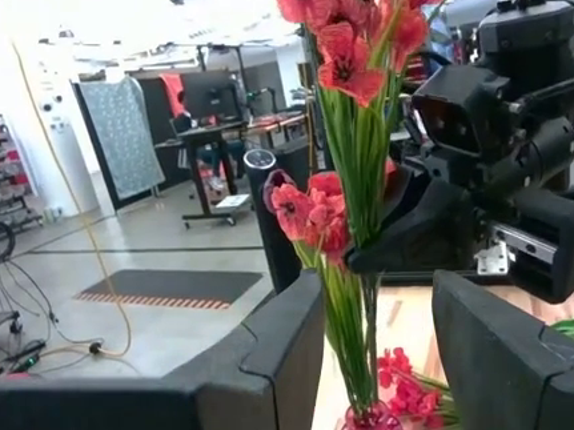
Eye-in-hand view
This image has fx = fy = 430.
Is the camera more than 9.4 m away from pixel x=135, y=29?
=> no
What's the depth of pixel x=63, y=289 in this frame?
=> approx. 3.63 m
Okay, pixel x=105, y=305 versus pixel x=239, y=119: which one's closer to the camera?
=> pixel x=105, y=305
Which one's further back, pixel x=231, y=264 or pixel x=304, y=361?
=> pixel x=231, y=264
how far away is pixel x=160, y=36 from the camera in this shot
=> approx. 5.60 m
